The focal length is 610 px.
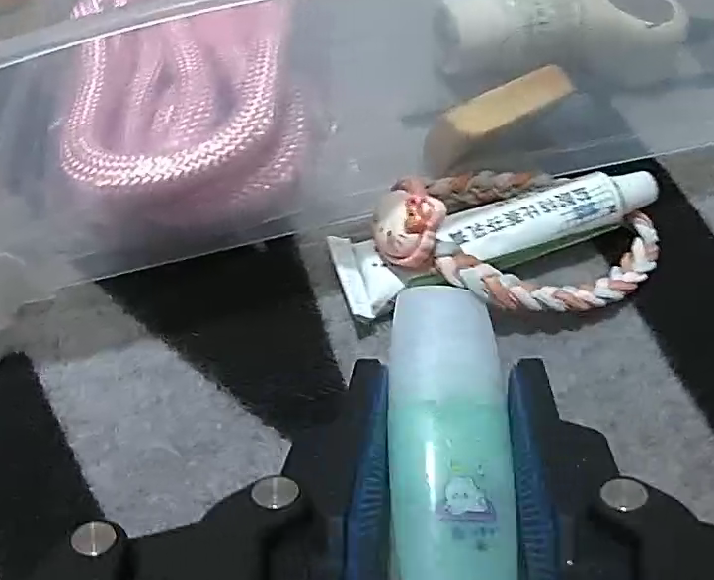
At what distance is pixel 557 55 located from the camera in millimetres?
123

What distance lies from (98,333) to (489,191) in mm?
105

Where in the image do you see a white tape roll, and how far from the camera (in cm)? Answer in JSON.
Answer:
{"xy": [642, 14], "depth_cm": 11.6}

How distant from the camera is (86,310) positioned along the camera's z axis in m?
0.145

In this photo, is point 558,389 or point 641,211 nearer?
point 558,389

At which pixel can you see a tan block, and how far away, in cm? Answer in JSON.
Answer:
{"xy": [501, 102], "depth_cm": 13.2}

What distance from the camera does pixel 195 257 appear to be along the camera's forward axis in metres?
0.153

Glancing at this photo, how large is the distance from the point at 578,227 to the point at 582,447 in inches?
2.55

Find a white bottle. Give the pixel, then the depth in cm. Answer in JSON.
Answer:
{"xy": [511, 24], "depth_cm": 11.2}

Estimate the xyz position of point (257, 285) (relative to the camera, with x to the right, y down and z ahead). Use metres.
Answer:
(-0.024, -0.001, 0.148)

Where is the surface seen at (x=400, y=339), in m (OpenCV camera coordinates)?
(0.009, 0.010, 0.123)

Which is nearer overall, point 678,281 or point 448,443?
point 448,443

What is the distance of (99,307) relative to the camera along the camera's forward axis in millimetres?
145

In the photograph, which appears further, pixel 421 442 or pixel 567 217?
pixel 567 217

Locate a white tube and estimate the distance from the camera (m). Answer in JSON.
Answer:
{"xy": [511, 223], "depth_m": 0.137}

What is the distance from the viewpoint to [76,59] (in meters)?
0.093

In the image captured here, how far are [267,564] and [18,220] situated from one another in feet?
0.308

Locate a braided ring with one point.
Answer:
(549,291)

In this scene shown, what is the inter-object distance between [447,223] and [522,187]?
0.028m

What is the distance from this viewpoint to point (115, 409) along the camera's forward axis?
0.131 meters

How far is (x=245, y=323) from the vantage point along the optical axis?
0.142m

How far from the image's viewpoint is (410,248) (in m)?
0.132

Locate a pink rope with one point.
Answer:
(185,102)
